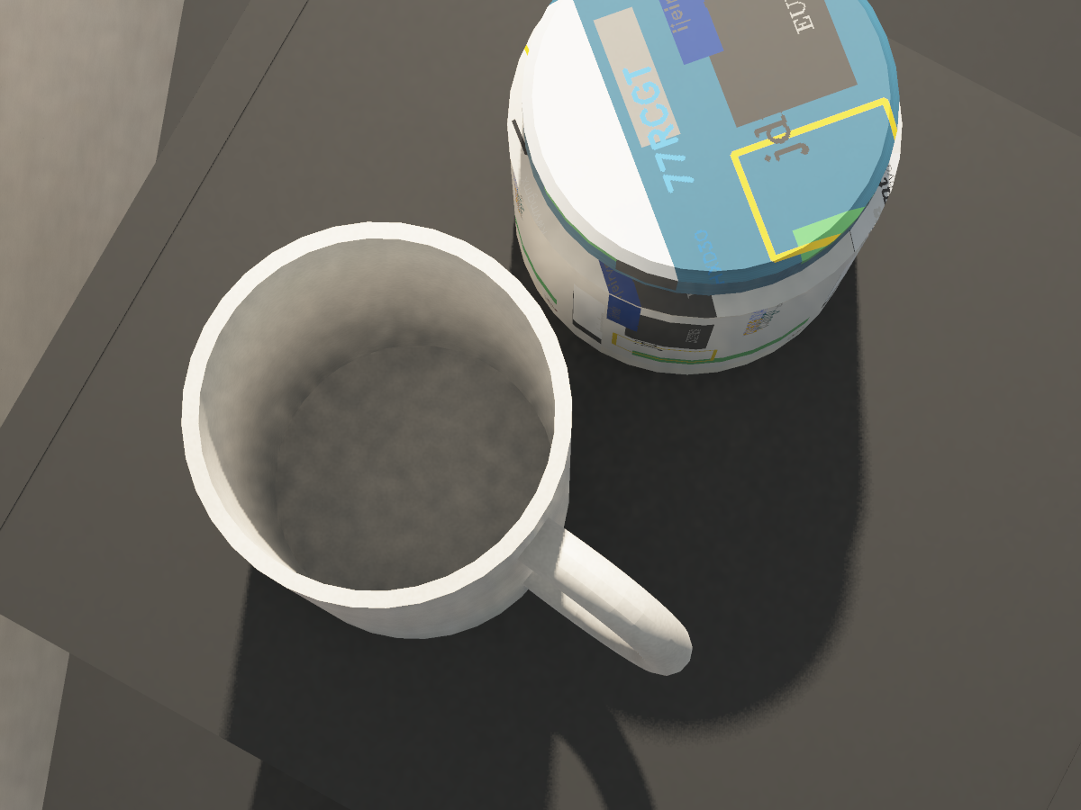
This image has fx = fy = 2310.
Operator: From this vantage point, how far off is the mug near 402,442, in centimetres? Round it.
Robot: 52
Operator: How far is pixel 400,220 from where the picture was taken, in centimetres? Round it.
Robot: 53
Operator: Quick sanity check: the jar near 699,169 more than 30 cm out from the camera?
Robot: yes
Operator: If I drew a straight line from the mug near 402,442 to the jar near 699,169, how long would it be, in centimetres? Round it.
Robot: 12
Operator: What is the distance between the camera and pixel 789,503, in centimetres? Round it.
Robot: 52
